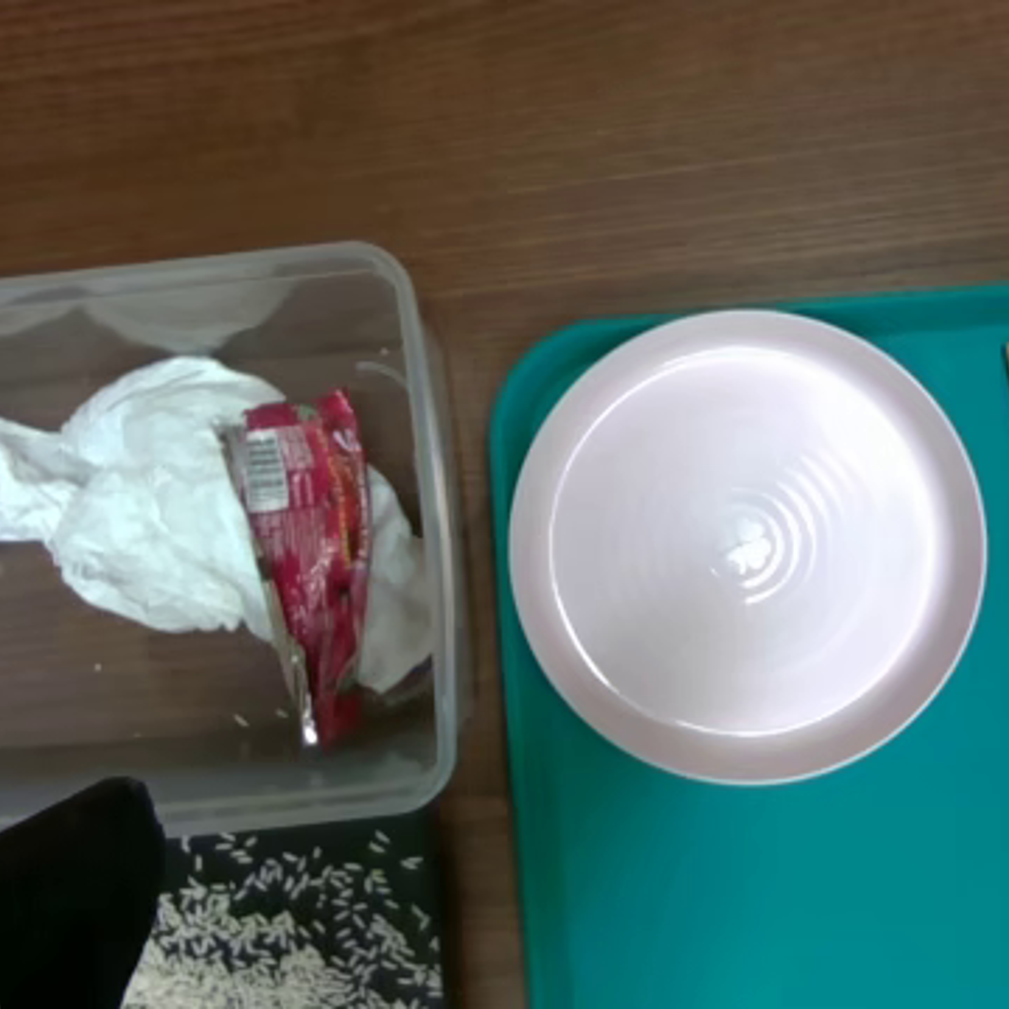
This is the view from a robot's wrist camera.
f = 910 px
the pink plate width (real)	7.5 in
the pink plate depth	14.9 in
